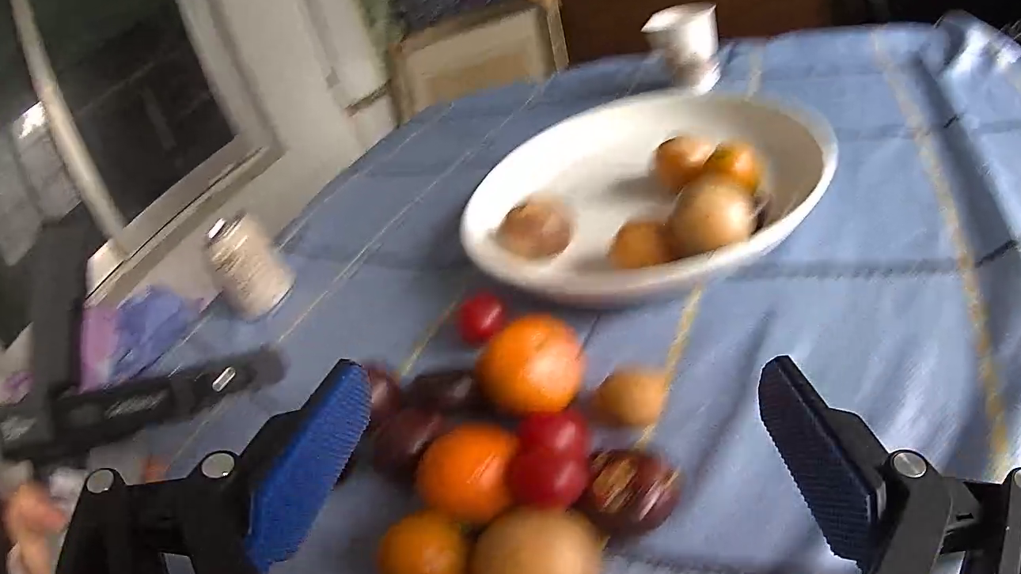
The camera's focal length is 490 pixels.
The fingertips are 0.090 m off the work surface.
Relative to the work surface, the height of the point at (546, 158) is 0.022 m.
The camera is 0.187 m above the work surface.
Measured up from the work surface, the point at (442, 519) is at 0.027 m.
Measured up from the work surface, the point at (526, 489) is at 0.035 m.
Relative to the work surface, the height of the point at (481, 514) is 0.027 m.
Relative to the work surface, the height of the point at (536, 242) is 0.028 m.
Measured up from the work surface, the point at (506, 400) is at 0.028 m.
